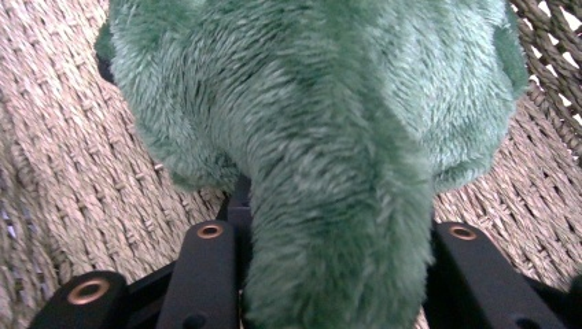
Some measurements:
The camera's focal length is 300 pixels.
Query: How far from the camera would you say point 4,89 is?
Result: 16.3 cm.
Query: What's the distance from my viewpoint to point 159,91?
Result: 8.0 cm.
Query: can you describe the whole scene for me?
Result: a furry green stuffed toy fills much of the view, with part of it coming down between the black gripper parts at the bottom. behind it is a tan woven surface, with a more open weave at the upper right.
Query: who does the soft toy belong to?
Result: can't tell from the photo
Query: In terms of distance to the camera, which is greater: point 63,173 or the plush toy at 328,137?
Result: Point 63,173.
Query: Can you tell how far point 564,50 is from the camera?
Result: 13.8 cm.
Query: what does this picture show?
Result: a fuzzy green plush toy is between the black gripper's fingers, over a woven, basket-like surface.
